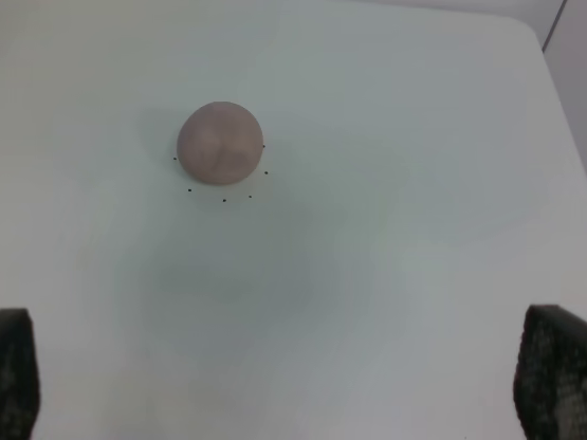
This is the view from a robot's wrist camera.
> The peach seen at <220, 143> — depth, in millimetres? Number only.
480
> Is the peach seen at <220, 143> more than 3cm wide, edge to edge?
yes
